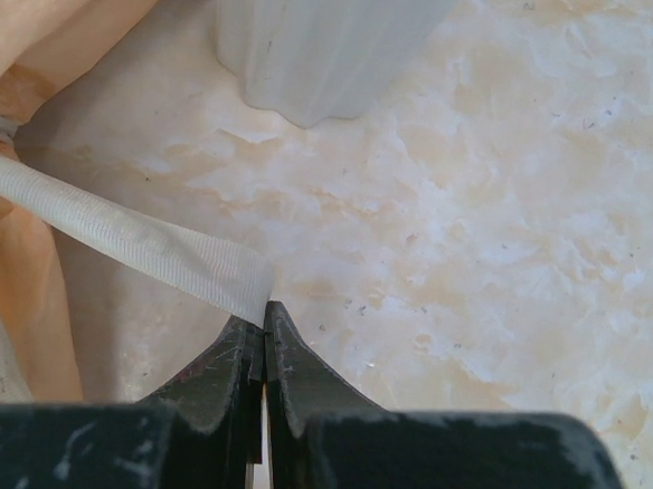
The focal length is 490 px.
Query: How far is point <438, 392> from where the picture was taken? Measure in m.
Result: Approx. 0.217 m.
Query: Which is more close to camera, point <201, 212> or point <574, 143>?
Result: Point <201, 212>.
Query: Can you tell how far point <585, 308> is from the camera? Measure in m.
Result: Approx. 0.239 m.
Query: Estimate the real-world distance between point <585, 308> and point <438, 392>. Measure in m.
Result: Approx. 0.083 m.
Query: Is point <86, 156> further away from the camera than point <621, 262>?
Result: No.
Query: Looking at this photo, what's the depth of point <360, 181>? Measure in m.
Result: Approx. 0.219 m.
